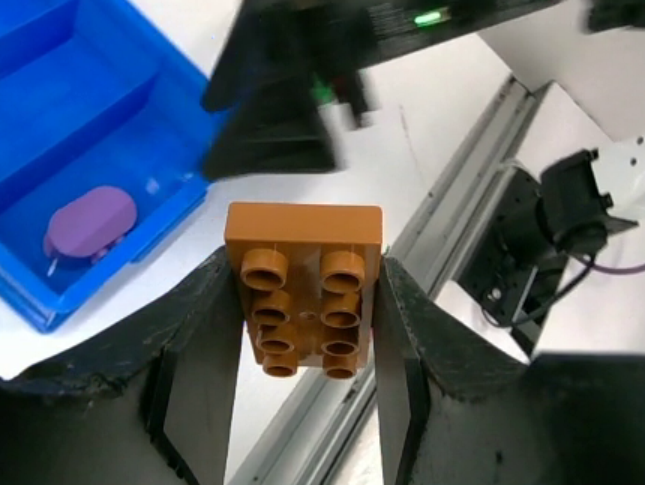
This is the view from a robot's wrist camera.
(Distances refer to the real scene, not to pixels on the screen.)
(1) Distance of the spot at pixel (533, 33) relative to the spot at pixel (249, 421)? Tell me briefly.
Solution: ~24.9 inches
(2) From the camera, how far is the spot at pixel (242, 254)? Tell me briefly.
Solution: Maybe 4.9 inches.
(3) how far away is the spot at pixel (536, 210) from the spot at pixel (374, 233)
Tell me briefly.
Solution: They're about 20.5 inches apart.
(4) how far is the spot at pixel (200, 407) from the spot at pixel (242, 254) in real life
Tell me briefly.
Solution: Best guess: 1.4 inches.
